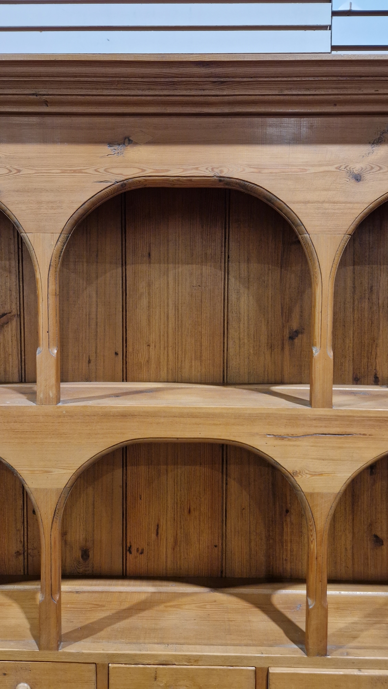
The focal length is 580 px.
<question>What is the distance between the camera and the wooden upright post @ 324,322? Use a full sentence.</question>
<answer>The distance from the camera to the wooden upright post @ 324,322 is 70.3 cm.</answer>
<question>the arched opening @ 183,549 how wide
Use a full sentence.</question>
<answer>The real width of the arched opening @ 183,549 is roughly 30.4 cm.</answer>
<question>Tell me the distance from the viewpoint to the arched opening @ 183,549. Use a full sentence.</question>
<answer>The camera is separated from the arched opening @ 183,549 by 87.1 cm.</answer>
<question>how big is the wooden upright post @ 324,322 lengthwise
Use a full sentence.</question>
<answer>The longest side of the wooden upright post @ 324,322 is approximately 20.9 cm.</answer>
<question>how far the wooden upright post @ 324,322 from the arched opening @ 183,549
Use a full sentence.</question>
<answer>The real-world distance between the wooden upright post @ 324,322 and the arched opening @ 183,549 is approximately 41.4 cm.</answer>
